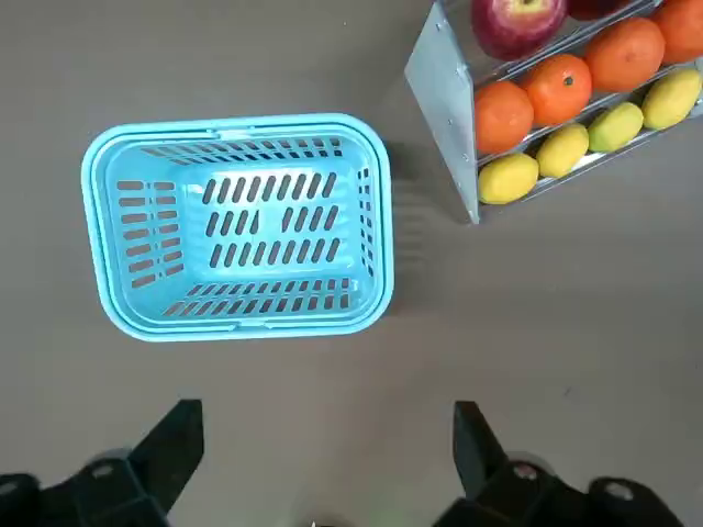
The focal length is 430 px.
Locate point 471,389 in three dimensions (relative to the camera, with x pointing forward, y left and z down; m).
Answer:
(0.667, -0.186, 0.188)

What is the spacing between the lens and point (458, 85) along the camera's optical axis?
0.407 meters

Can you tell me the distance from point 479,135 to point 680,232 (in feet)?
1.303

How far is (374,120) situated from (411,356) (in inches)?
13.95

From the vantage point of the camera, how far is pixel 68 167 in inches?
24.05

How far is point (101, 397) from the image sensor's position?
672 millimetres

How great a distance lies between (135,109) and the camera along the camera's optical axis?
597 millimetres

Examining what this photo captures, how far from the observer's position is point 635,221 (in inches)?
24.43

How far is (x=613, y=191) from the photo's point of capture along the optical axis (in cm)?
61.3

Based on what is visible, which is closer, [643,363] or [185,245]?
[185,245]

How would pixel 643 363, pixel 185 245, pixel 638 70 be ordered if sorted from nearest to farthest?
pixel 638 70
pixel 185 245
pixel 643 363

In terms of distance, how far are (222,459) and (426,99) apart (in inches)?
24.77

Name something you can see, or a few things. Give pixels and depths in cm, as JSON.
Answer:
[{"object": "light blue basket", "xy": [236, 123], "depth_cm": 43.3}]

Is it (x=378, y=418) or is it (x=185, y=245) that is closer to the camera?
(x=185, y=245)

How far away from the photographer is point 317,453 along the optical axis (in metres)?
0.688

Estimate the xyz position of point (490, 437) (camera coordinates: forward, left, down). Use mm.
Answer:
(113, -37, 45)

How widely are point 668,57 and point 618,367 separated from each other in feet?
1.438

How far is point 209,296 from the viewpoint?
1.852ft
